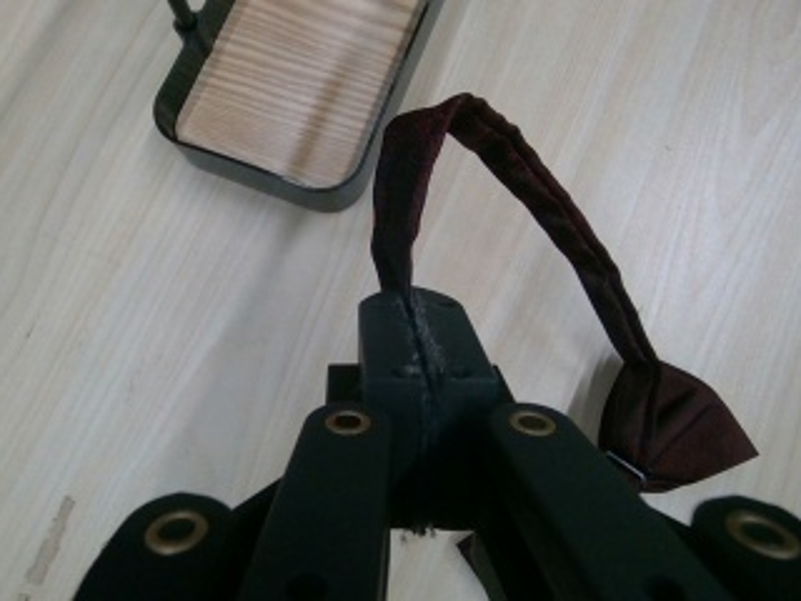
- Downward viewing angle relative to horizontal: 80°
